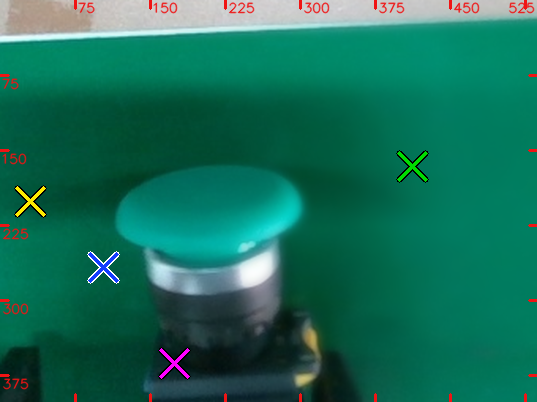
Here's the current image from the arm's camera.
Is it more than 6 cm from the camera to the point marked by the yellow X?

Yes.

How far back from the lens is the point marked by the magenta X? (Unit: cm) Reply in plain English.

That's 13.3 cm.

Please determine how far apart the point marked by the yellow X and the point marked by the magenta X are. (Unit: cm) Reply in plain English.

5.3 cm

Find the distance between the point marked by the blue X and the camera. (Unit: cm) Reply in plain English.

I'd say 15.1 cm.

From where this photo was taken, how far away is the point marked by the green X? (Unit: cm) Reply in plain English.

Maybe 14.6 cm.

